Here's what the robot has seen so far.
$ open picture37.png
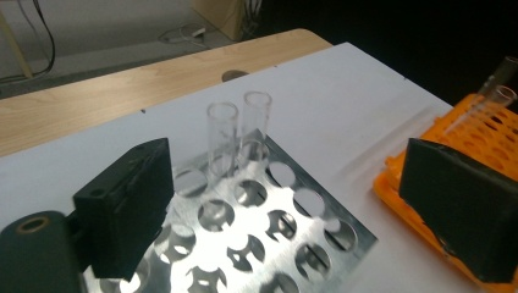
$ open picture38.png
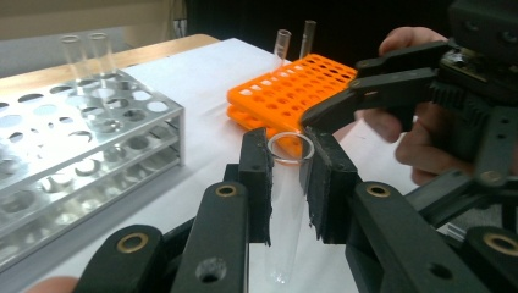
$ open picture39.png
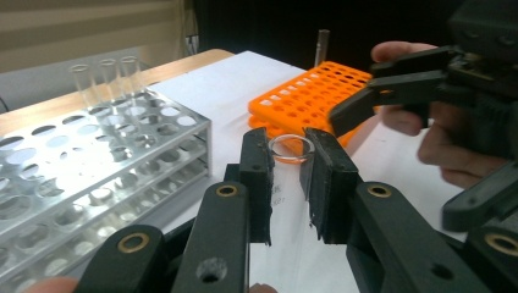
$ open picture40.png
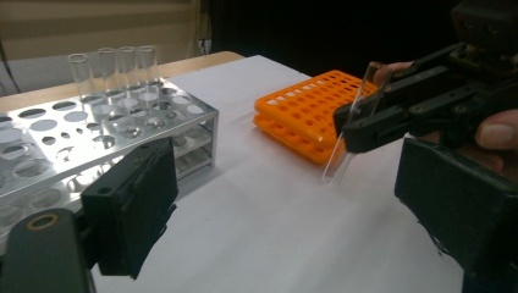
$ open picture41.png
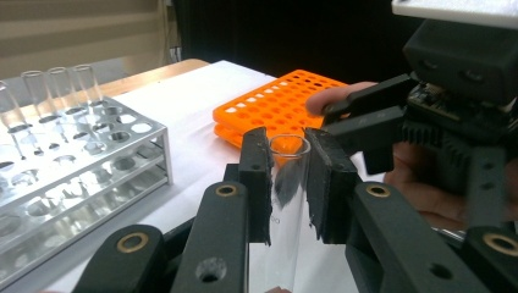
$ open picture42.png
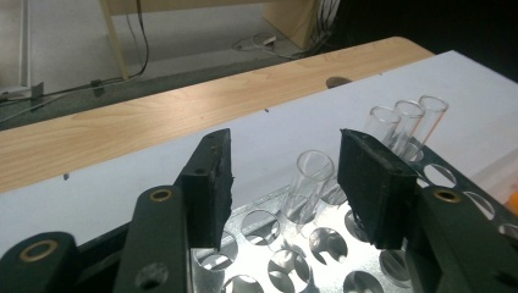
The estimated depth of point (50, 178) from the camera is 0.216 m.
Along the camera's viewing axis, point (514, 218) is 0.148 m out.
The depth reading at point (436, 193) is 0.069 m.
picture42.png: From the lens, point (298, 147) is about 0.269 m away.
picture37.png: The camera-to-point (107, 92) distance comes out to 0.311 m.
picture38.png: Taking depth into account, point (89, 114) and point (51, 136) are 0.034 m apart.
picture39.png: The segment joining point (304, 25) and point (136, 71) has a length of 1.088 m.
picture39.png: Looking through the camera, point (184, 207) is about 0.264 m away.
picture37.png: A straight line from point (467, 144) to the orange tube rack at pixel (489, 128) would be 0.058 m long.
